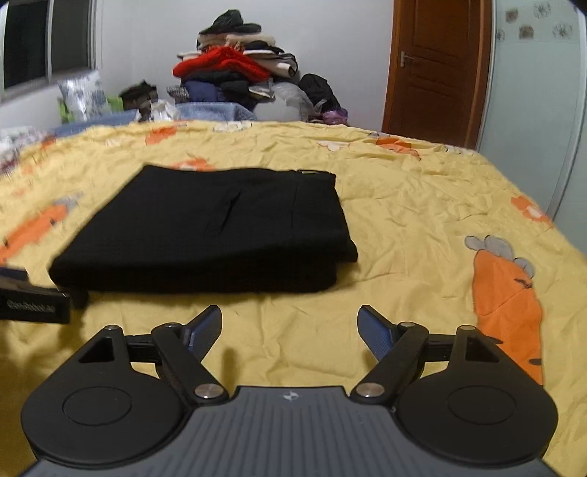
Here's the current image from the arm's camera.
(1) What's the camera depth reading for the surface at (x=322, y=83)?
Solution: about 1986 millimetres
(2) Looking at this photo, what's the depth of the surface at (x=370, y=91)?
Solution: about 2086 millimetres
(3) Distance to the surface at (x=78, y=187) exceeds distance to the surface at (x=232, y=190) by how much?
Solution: about 90 millimetres
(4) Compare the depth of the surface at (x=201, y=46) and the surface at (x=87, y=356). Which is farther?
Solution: the surface at (x=201, y=46)
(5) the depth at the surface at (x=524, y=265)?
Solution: about 226 millimetres
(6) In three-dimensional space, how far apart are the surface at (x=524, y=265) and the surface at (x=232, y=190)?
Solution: about 341 millimetres
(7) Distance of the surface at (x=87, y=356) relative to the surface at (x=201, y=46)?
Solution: about 2450 millimetres
